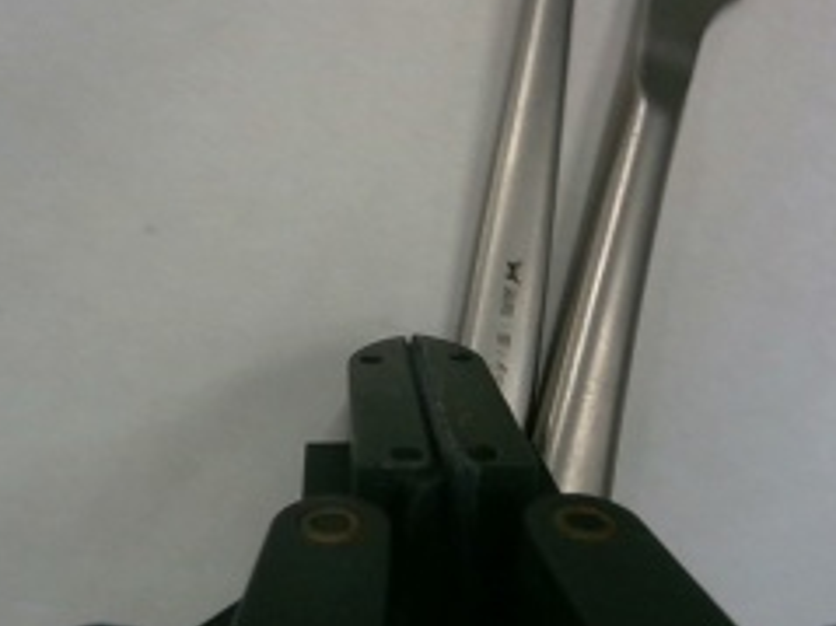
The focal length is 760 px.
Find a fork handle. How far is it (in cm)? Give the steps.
Location: (519, 155)
Opposite edges: (490, 168), (555, 177)
Apparent size = √((555 − 490)² + (177 − 168)²) = 66 px
True size ≈ 1.1 cm
Distance from the camera = focal length × true size / apparent size = 760 × 1.1 / 66 = 12.7 cm
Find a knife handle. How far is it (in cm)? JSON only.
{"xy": [624, 246], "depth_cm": 12.3}
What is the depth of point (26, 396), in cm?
10.3
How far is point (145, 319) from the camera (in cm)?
10.8
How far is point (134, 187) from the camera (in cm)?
11.0
